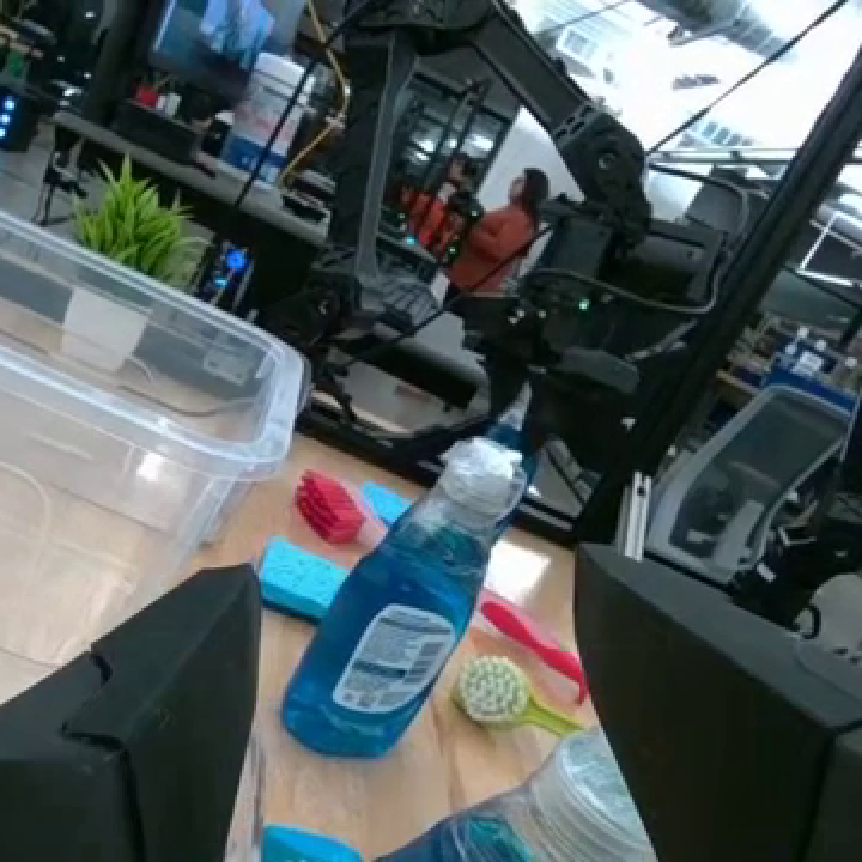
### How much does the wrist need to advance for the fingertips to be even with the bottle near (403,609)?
19.9 centimetres.

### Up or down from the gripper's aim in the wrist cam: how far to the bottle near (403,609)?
Down: 13.1 centimetres.

